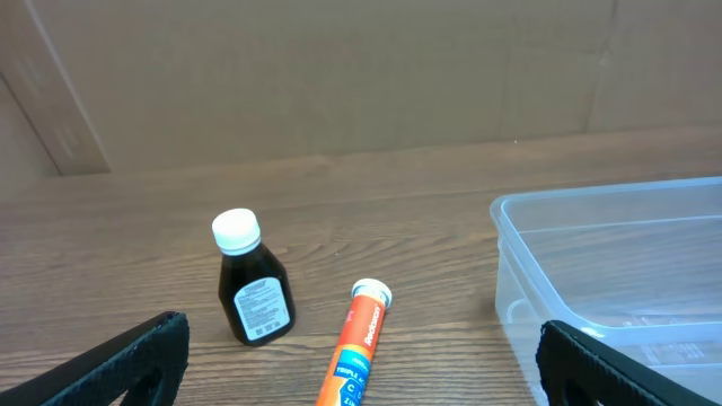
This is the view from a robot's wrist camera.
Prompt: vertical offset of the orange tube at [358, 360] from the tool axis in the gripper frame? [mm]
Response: down: 130

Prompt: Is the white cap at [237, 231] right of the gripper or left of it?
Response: left

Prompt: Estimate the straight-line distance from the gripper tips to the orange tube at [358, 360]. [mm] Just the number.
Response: 166

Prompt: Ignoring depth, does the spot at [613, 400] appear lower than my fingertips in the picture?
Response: yes

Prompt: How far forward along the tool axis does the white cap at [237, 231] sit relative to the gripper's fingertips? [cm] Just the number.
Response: 14.7

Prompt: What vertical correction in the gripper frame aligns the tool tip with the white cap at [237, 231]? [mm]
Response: down: 56

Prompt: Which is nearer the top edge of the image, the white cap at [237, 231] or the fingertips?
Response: the white cap at [237, 231]

